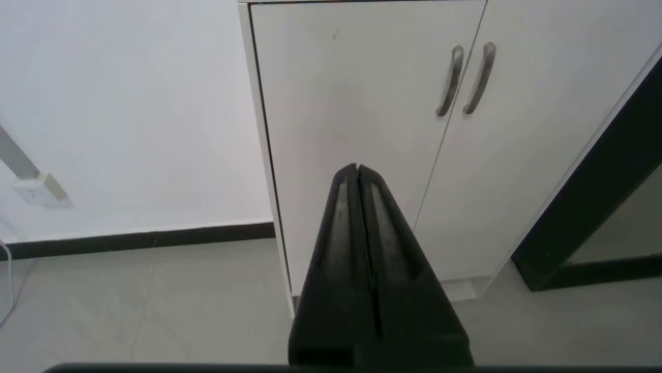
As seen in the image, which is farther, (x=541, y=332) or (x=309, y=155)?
(x=541, y=332)

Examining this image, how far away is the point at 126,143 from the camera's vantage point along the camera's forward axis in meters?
0.71

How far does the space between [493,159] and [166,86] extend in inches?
22.95

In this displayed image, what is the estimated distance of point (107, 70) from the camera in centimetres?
60.7

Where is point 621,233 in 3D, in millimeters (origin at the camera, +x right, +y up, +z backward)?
(654, -97, -745)

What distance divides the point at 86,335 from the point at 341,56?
0.89 meters

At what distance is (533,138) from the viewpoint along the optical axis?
0.48m

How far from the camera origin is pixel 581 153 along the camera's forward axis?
0.51 m

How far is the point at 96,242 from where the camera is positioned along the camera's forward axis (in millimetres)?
913

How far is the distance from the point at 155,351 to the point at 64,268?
0.37 meters

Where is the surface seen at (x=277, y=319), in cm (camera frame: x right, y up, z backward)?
(-12.3, -31.8, -83.5)

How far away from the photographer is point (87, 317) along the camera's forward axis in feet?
2.72

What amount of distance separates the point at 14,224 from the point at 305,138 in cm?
88.1

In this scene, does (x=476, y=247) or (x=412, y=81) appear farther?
(x=476, y=247)

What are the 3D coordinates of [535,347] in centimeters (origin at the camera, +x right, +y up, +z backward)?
(50.3, -38.0, -81.0)

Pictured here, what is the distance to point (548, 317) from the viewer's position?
859mm

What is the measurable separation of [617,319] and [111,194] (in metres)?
1.30

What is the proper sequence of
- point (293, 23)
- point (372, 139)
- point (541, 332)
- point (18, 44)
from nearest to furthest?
point (293, 23)
point (372, 139)
point (18, 44)
point (541, 332)

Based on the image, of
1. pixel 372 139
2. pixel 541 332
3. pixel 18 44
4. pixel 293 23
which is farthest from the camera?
pixel 541 332

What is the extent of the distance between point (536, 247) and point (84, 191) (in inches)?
43.30

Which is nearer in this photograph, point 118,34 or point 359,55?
point 359,55

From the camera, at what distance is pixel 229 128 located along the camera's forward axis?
2.341 ft

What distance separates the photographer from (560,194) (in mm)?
736
